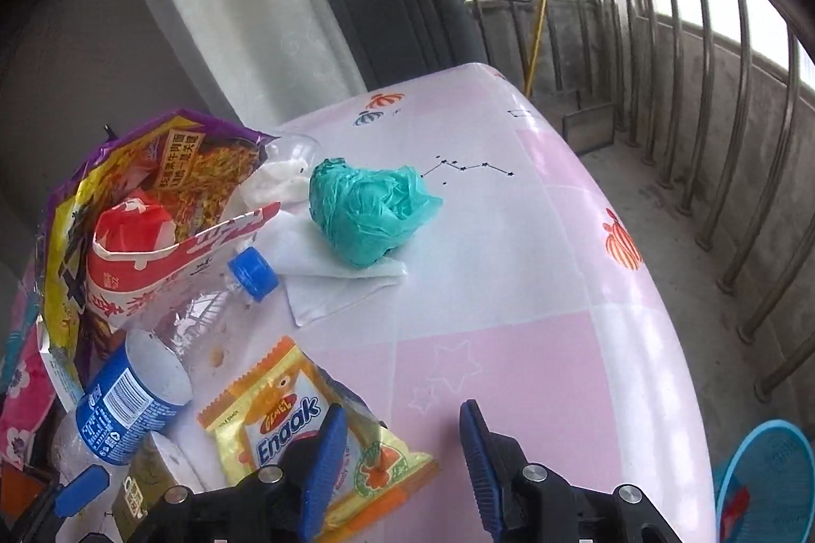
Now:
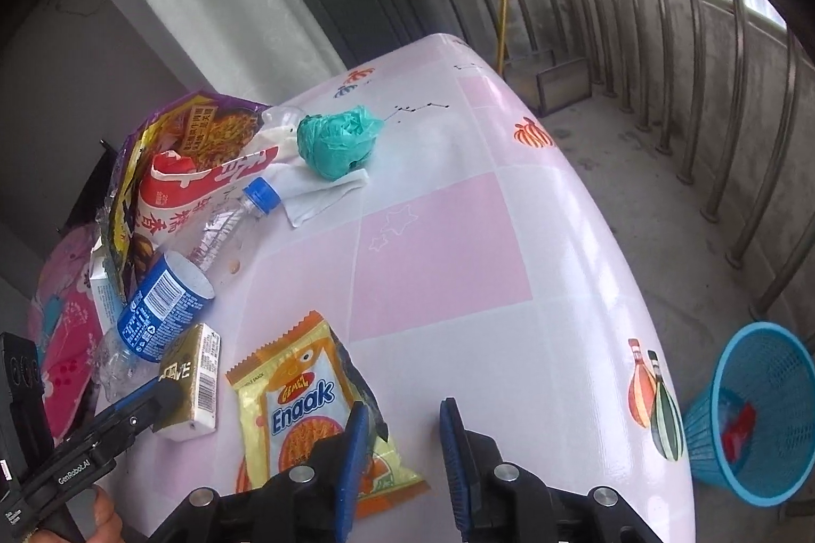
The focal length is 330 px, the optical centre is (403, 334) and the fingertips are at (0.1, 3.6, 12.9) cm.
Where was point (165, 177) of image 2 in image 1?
[112, 257]
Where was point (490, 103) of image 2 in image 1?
[567, 181]
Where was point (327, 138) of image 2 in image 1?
[357, 213]
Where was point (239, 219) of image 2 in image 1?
[223, 305]
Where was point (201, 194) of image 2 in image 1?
[168, 271]
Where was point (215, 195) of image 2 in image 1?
[189, 267]
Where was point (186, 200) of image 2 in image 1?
[147, 281]
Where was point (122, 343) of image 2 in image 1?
[83, 438]
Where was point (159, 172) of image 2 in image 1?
[102, 248]
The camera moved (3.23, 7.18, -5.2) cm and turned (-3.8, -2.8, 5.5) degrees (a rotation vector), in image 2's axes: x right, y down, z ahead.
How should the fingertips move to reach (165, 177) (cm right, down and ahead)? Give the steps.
Match in image 1: (112, 257)
Lens distortion: too large to triangulate
Depth: about 15.3 cm
Right of the camera: about -15.4 cm
Down from the camera: about -10.1 cm
Offset = (right, down, depth) - fingertips = (-15.4, -10.1, 15.3) - (0.1, 3.6, 12.9) = (-15.5, -13.7, 2.4) cm
Between the fingers? no
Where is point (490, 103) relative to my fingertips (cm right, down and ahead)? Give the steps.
Match in image 1: (567, 181)
Lens distortion: large, but it mostly cancels out here
Without the rotation = (567, 181) rotated by (3.8, 2.8, -5.5) degrees = (576, 132)
Disparity in x = 576 - 490 = 86 px
Pixels from centre = 576 - 403 = 173 px
Depth = (focal length * move right - pixels from centre * move ahead) / disparity = (330 * 3.23 - 173 * (-5.2)) / 86 = (1065.9 - (-899.6)) / 86 = 1965.5 / 86 = 22.9 cm
Right of the camera: about 7.6 cm
Down from the camera: about -20.3 cm
Offset = (right, down, depth) - fingertips = (7.6, -20.3, 22.9) - (0.1, 3.6, 12.9) = (7.5, -23.9, 10.0) cm
Between the fingers? no
